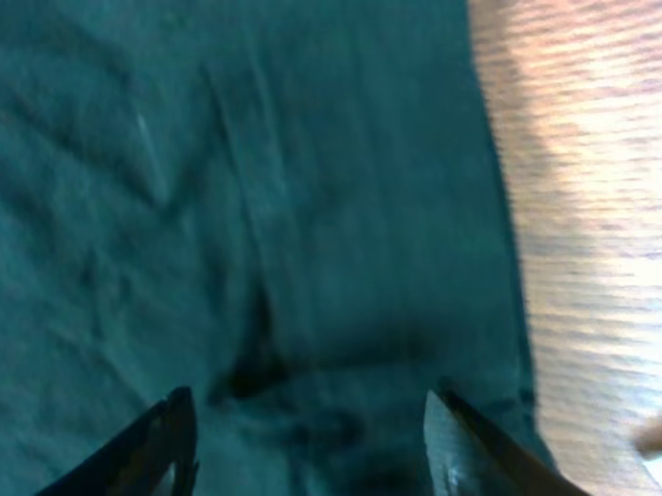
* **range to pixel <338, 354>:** 12 cm
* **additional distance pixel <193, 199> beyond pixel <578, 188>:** 3 cm
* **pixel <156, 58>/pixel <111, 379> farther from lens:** pixel <111, 379>
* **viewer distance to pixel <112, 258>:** 14 cm
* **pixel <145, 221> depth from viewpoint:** 13 cm
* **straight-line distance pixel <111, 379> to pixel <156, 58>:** 10 cm
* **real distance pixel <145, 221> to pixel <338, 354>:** 7 cm
